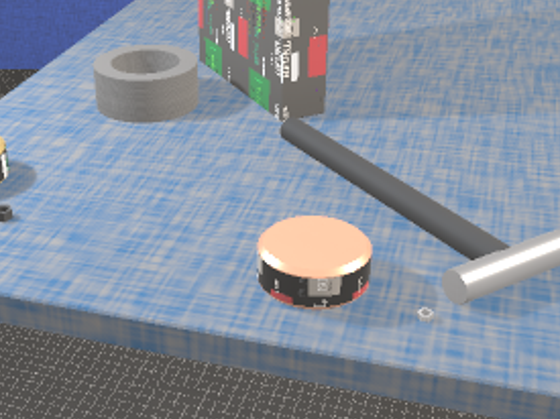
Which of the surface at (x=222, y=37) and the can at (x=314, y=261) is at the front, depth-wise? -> The can at (x=314, y=261)
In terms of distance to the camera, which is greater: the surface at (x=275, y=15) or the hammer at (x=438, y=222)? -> The surface at (x=275, y=15)
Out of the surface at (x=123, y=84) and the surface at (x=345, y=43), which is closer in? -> The surface at (x=123, y=84)
